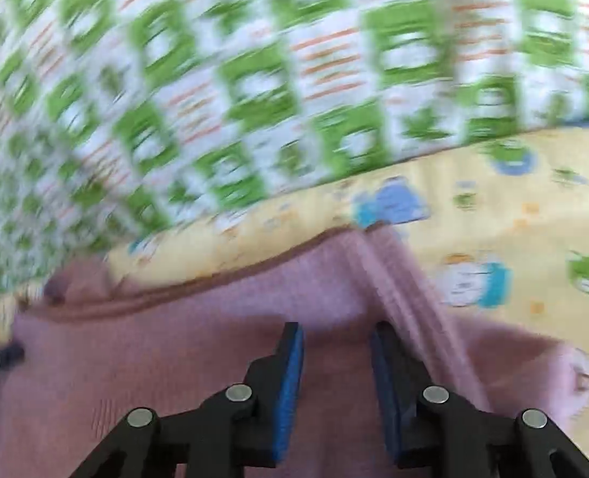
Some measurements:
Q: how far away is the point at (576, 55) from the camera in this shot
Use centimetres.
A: 10.4 cm
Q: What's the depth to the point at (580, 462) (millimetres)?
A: 39 mm
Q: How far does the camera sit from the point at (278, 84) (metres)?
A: 0.159 m
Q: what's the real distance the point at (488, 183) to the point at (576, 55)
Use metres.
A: 0.094 m
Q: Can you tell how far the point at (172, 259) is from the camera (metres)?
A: 0.202 m
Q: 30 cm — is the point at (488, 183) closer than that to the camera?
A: yes
